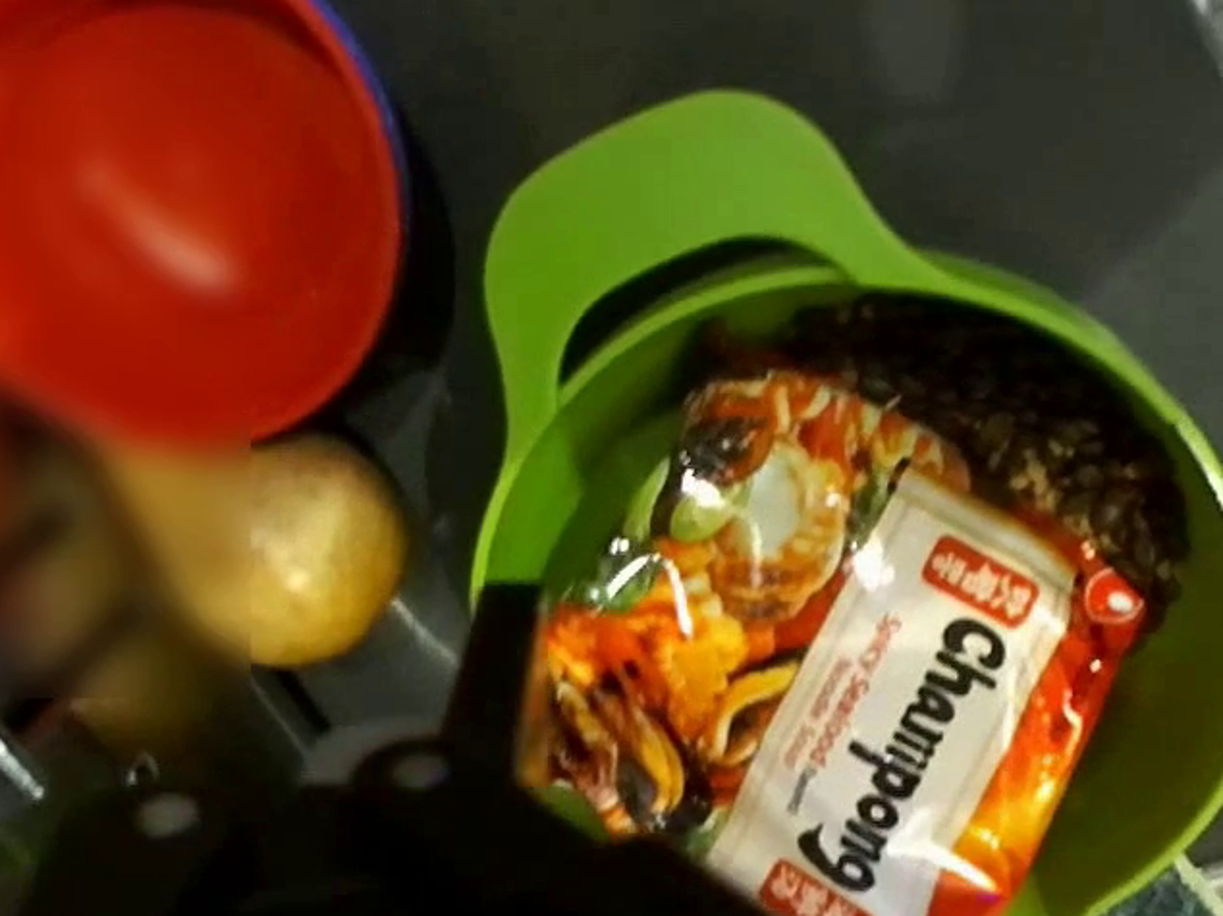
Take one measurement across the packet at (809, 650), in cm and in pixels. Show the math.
Actual span ≈ 12.9 cm
Edge pixels: (614, 544), (1061, 788)
Apparent span = √((1061 - 614)² + (788 - 544)²) = 509 px
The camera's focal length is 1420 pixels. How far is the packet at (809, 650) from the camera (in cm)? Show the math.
Distance from the camera = focal length × actual span / apparent span = 1420 × 12.9 / 509 = 36.0 cm
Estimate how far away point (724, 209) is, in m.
0.31
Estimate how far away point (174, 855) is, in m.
0.10
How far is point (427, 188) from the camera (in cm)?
39.6
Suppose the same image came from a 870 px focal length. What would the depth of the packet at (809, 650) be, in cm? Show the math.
Distance from the camera = focal length × actual span / apparent span = 870 × 12.9 / 509 = 22.0 cm
